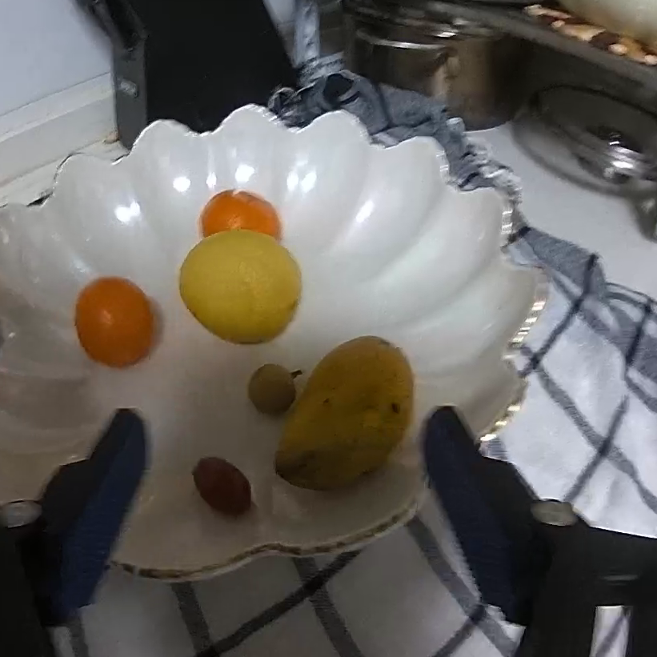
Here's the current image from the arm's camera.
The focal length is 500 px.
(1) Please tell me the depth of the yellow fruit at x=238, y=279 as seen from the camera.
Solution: approximately 22.3 cm
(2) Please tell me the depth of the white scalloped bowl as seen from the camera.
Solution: approximately 28.1 cm
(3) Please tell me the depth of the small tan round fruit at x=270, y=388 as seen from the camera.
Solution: approximately 21.6 cm
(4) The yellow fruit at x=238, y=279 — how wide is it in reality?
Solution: approximately 5.9 cm
